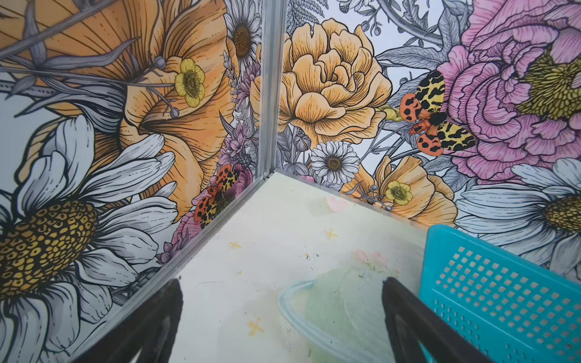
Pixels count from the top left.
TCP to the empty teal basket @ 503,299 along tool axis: 0.13m.
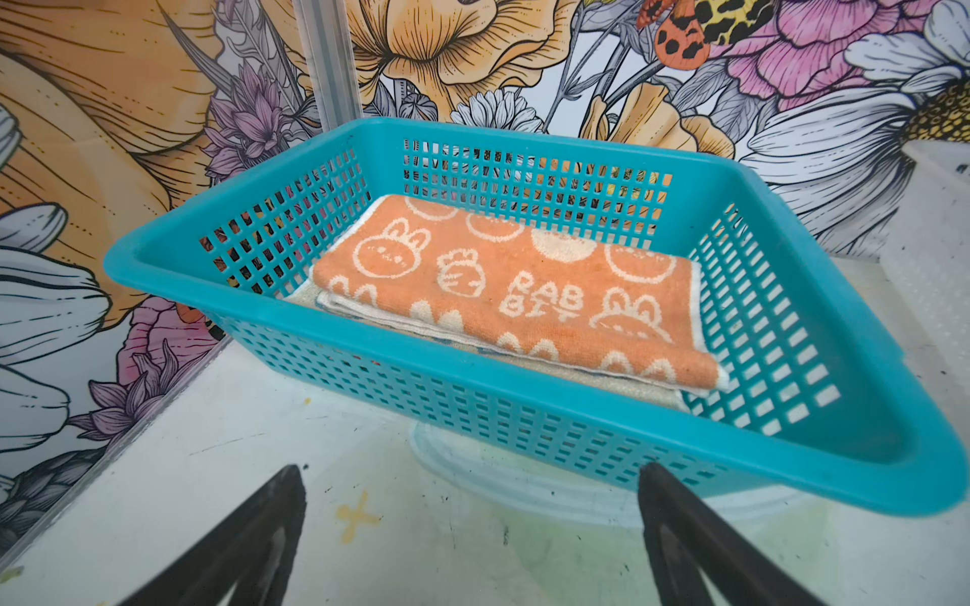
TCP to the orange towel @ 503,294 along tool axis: 0.15m.
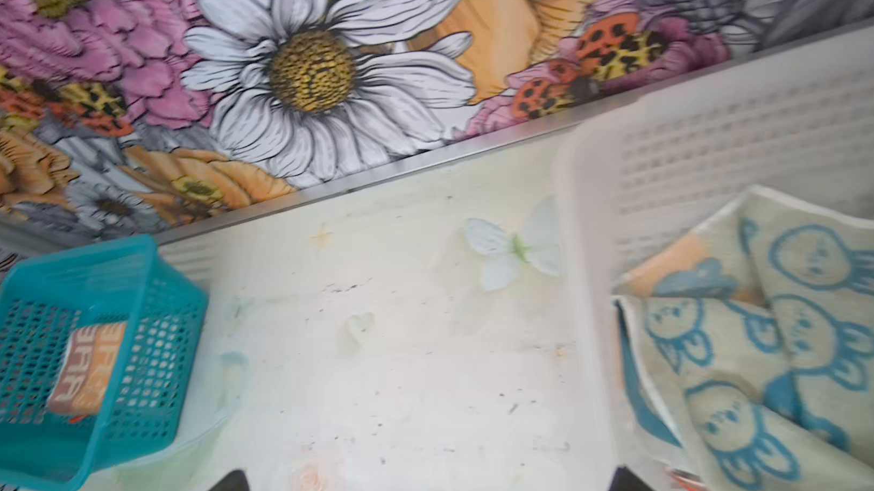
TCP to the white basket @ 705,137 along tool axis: 0.21m.
